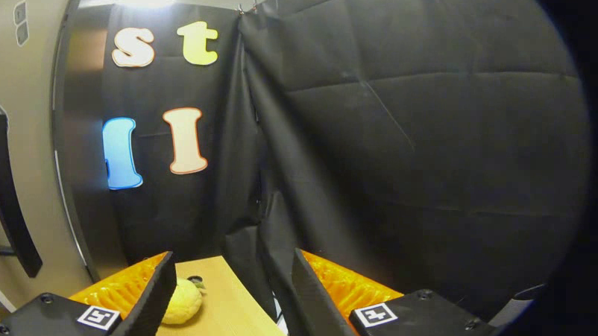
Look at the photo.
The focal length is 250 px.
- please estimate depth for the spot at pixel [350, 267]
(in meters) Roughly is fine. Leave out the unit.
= 0.74
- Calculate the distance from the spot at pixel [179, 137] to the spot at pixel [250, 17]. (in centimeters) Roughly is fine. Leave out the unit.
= 79
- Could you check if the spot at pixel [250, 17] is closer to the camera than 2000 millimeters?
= yes
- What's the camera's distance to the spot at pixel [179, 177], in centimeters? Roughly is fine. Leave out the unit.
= 91
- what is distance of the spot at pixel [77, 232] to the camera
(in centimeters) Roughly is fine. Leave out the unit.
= 23
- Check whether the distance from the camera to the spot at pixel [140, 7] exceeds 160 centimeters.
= no
